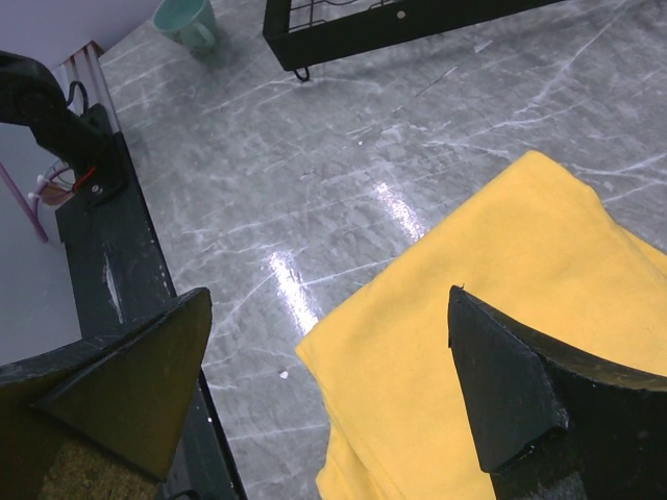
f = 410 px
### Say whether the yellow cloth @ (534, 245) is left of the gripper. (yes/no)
No.

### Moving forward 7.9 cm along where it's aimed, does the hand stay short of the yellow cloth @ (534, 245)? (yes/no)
Yes.

